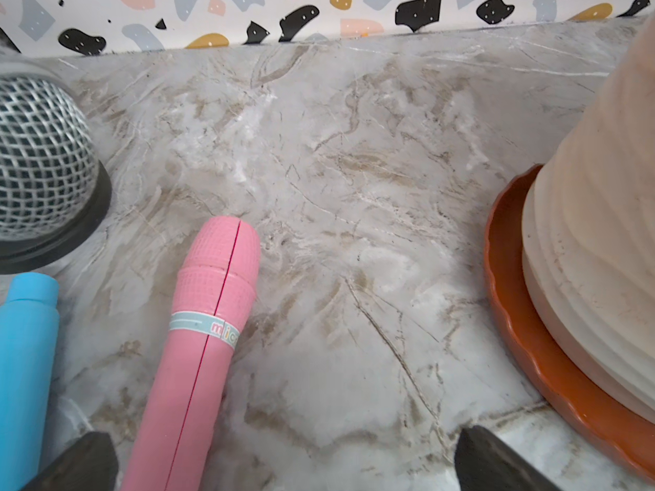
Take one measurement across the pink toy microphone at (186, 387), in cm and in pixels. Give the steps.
Physical size: about 3.3 cm
Endpoints: (155, 379), (222, 398)
Size in pixels = sqrt((222 - 155)^2 + (398 - 379)^2) = 70 px
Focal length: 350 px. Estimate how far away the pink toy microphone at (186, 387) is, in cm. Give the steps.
Depth = focal length * physical size / size in pixels = 350 * 3.3 / 70 = 16.5 cm
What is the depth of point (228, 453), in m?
0.180
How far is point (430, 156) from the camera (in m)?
0.298
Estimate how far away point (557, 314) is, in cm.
19.0
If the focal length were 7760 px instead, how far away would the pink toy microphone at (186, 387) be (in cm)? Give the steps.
Depth = focal length * physical size / size in pixels = 7760 * 3.3 / 70 = 365.8 cm
